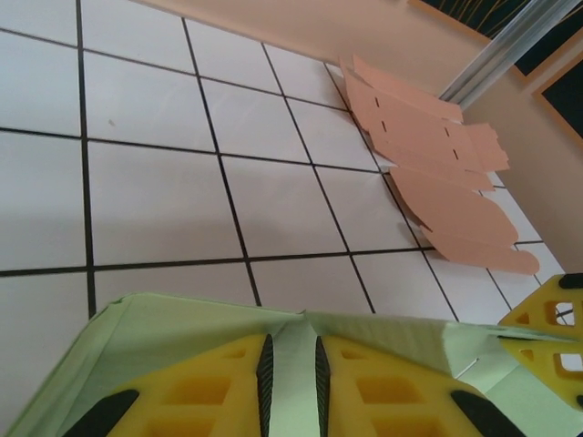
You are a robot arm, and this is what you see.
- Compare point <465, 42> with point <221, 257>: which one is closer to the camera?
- point <221, 257>
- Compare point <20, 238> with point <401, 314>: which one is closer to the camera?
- point <20, 238>
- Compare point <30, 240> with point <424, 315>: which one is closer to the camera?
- point <30, 240>
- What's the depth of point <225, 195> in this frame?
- 28.3 centimetres
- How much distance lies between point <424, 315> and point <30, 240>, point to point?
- 29.8 centimetres
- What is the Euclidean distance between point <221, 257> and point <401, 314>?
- 16.1 centimetres
